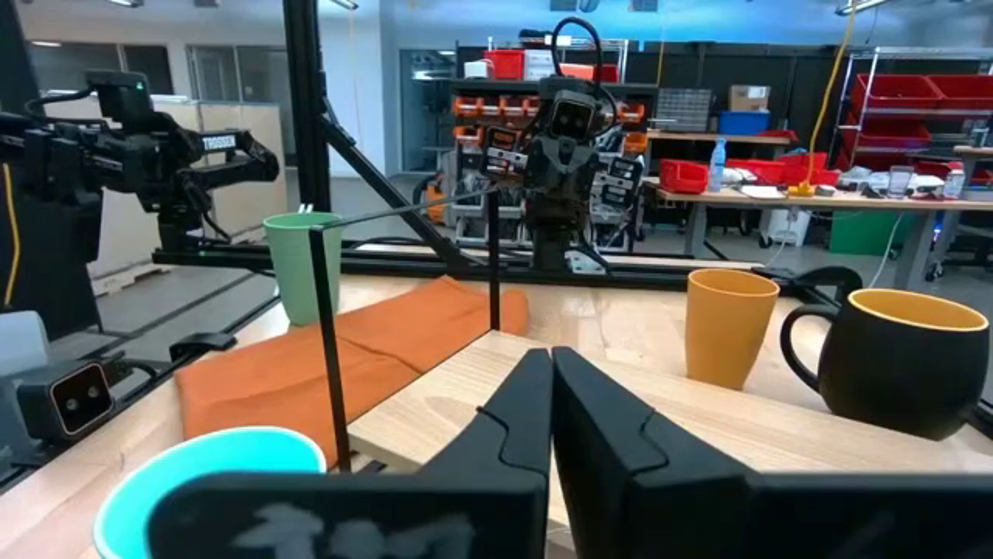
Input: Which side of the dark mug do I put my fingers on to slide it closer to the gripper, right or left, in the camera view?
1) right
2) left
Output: 1
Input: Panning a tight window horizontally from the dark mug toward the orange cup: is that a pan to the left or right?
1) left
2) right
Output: 1
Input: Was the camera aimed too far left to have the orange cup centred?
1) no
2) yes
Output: 2
